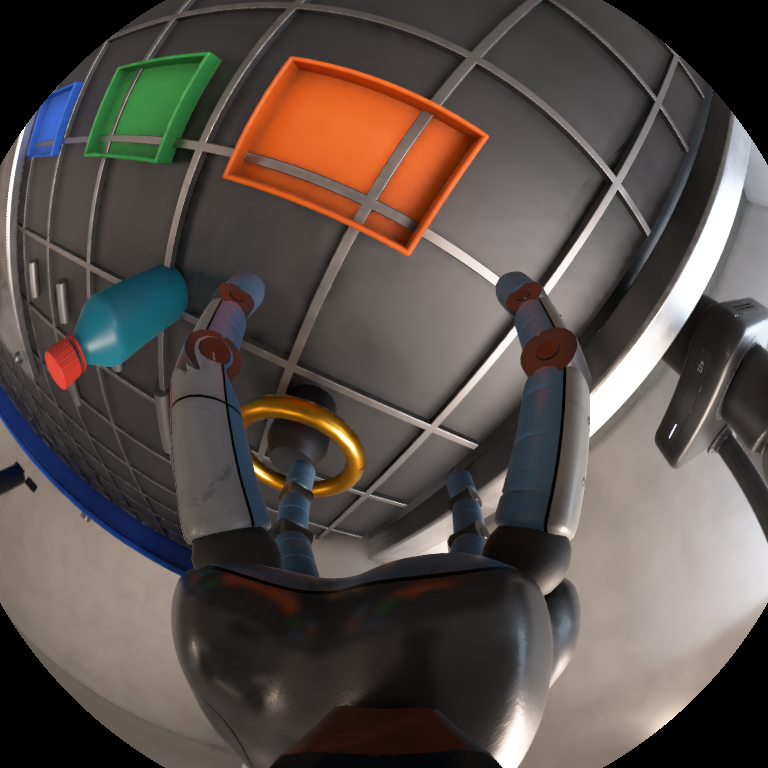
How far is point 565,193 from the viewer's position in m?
0.13

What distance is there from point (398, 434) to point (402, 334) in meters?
0.11

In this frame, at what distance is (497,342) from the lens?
199 millimetres

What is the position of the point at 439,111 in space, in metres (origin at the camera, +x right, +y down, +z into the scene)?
(0.032, -0.158, 0.094)

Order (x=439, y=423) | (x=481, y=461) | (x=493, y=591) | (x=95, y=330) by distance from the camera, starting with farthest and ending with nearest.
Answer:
(x=481, y=461)
(x=439, y=423)
(x=95, y=330)
(x=493, y=591)

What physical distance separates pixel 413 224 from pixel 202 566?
0.18m

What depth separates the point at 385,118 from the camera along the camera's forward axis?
10.7 centimetres

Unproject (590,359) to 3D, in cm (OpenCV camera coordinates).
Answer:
(18.5, -2.2, 18.8)

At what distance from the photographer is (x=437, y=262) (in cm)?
17.0

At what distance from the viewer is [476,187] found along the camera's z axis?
13.6cm

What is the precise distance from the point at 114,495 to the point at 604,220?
126.1cm

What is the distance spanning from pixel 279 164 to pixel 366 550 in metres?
0.52

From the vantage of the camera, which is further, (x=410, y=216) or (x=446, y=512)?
(x=446, y=512)

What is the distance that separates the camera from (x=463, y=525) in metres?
0.12

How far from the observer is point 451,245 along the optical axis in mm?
154

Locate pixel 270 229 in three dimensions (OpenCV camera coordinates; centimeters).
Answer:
(-8.0, -10.9, 15.5)

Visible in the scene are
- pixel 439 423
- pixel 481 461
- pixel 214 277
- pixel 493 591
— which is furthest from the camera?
pixel 481 461

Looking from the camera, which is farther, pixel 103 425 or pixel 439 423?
pixel 103 425

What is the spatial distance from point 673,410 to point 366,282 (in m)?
0.50

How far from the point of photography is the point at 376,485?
1.001ft

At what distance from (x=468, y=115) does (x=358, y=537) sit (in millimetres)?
544

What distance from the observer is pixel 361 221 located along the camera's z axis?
14.7cm

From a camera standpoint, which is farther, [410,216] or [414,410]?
[414,410]
